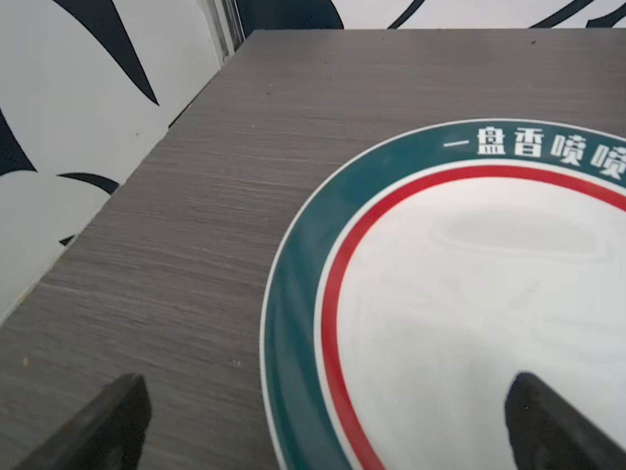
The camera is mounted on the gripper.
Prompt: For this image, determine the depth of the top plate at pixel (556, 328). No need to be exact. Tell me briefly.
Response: Estimated at 147 mm.

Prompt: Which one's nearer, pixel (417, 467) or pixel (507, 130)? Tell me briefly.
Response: Going with pixel (417, 467).

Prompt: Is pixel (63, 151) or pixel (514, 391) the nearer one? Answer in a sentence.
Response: Pixel (514, 391) is closest.

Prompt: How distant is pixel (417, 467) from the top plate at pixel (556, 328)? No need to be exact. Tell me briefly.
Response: Roughly 73 mm in a straight line.

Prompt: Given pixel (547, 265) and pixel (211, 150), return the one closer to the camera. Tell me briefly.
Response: Closer: pixel (547, 265)

